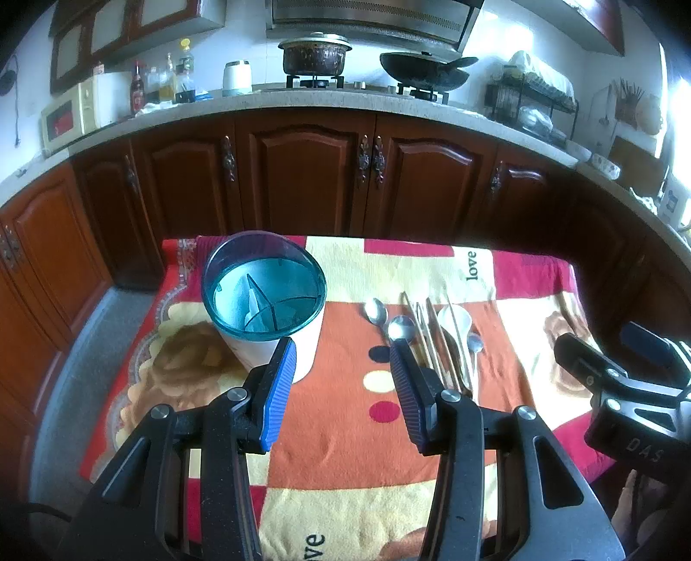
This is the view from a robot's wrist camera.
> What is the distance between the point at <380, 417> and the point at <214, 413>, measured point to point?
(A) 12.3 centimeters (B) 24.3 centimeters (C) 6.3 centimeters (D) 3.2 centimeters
B
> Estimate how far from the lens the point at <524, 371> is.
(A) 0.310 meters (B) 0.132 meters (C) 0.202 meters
A
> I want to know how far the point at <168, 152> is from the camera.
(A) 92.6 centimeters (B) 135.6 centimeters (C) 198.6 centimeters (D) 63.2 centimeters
D
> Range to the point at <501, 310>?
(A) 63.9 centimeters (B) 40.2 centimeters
B
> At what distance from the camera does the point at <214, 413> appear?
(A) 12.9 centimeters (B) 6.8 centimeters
B
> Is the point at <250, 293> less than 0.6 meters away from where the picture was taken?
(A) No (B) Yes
B
